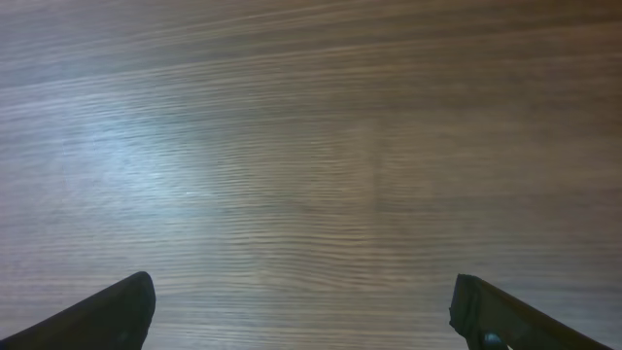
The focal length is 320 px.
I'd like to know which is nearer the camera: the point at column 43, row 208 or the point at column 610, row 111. point at column 610, row 111
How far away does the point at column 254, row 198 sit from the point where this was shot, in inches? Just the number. 7.9
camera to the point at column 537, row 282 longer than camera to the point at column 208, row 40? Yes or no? no
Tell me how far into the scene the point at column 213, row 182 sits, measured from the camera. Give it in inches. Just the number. 8.1
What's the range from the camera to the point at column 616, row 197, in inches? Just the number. 6.7
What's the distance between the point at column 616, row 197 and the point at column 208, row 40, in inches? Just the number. 10.1
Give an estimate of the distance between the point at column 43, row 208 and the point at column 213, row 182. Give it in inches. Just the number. 5.2
